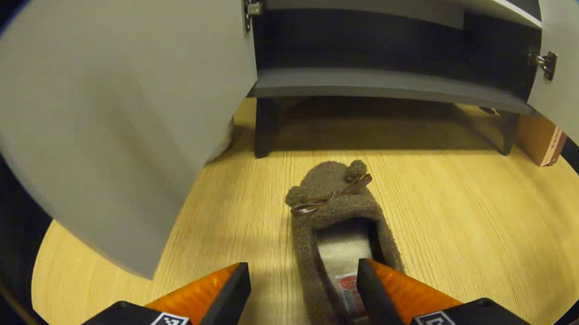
Operator: In this image, is the floor @ (475,212) over 0.4m away from the camera?
Robot: No.
Operator: In this image, is the surface at (370,107) over 0.35m away from the camera?
Robot: Yes.
Operator: In this image, is the surface at (240,115) over 0.9m away from the camera?
Robot: No.
Operator: In this image, is the surface at (441,49) over 0.2m away from the camera?
Robot: Yes.
Operator: In this image, is the surface at (228,35) over 0.11m away from the camera?
Robot: Yes.
Operator: In this image, is the surface at (253,230) over 0.2m away from the camera?
Robot: Yes.
